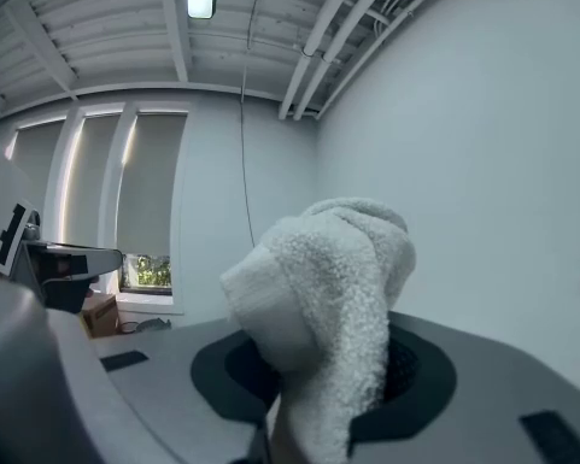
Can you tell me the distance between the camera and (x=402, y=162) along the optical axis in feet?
2.781

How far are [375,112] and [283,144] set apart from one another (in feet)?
3.834

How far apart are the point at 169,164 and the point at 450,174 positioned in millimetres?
2446

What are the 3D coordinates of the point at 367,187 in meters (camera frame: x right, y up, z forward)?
(0.534, 0.311, 1.167)

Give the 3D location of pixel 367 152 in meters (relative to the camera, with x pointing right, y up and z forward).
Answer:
(0.539, 0.571, 1.144)

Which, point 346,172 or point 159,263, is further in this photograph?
point 159,263

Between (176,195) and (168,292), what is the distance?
3.607 ft

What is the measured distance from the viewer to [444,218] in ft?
2.072

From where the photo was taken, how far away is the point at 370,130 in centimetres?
108.3

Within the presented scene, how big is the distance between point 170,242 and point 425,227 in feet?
6.802

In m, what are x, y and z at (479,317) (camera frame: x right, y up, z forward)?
(0.733, -0.372, 0.459)

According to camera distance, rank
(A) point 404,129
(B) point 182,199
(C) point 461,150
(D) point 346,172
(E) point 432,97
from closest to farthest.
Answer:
1. (C) point 461,150
2. (E) point 432,97
3. (A) point 404,129
4. (D) point 346,172
5. (B) point 182,199

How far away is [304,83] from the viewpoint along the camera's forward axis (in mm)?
1699

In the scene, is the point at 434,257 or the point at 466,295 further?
the point at 434,257

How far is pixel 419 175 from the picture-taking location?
2.452 ft

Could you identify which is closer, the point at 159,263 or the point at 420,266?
the point at 420,266

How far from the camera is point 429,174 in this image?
2.244 ft

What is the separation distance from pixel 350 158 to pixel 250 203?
109.2 centimetres

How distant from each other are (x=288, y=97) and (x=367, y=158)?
3.586 ft

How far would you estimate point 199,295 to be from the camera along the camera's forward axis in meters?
1.770

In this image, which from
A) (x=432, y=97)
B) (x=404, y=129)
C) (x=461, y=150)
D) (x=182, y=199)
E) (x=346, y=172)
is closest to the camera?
(x=461, y=150)

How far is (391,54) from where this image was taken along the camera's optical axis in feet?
2.548

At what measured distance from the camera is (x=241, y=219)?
188.3 centimetres
